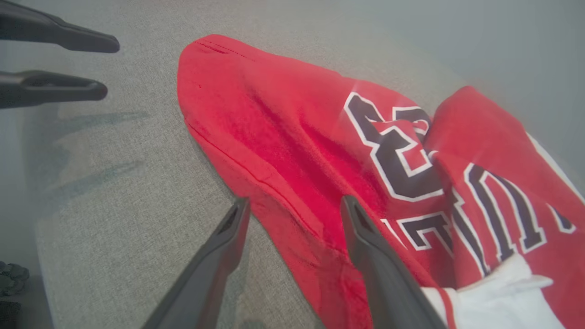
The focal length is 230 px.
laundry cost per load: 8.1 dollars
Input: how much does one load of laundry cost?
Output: 8.1 dollars
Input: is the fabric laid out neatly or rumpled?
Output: rumpled
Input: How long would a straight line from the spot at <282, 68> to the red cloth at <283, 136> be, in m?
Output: around 0.058 m
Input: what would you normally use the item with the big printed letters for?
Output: it's normally worn as clothing.
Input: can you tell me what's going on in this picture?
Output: a red garment with dark, white-edged lettering lies on a grey surface, with dark gripper fingers reaching in from the left and bottom edges.
